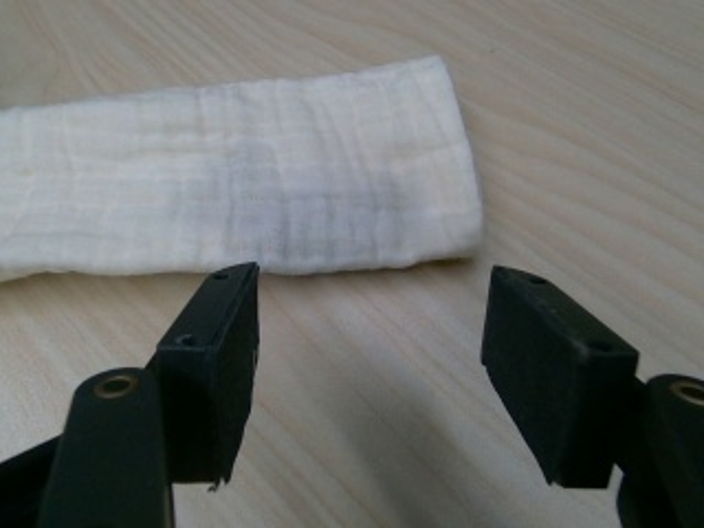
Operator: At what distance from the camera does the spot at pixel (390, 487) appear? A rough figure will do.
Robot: Approx. 5 inches.
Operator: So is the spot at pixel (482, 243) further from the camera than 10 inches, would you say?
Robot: Nope.
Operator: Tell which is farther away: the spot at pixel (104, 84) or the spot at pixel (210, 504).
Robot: The spot at pixel (104, 84).
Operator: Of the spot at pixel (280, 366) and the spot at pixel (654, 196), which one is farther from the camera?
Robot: The spot at pixel (654, 196).
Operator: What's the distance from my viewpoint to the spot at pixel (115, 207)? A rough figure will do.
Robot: Approx. 6 inches.
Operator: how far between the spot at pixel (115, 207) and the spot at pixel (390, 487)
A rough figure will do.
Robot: Approx. 5 inches.
